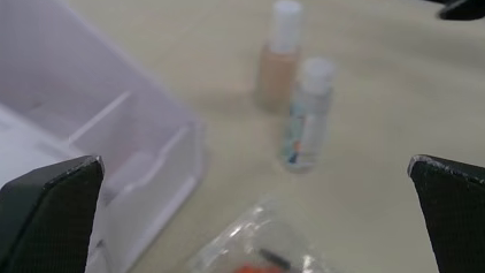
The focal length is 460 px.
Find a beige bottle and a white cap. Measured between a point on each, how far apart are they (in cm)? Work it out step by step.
Beige bottle: pixel (281, 53), depth ≈ 42.0 cm
White cap: pixel (286, 10), depth ≈ 40.3 cm
Difference in the image plane ≈ 3.5 cm
Depth difference = 42.0 - 40.3 = 1.7 cm
Straight-line distance = sqrt(difference in the image plane^2 + depth difference^2) = sqrt(3.5^2 + 1.7^2) = 3.9 cm
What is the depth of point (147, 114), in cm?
34.9
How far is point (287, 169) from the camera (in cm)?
40.5
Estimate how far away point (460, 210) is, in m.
0.083
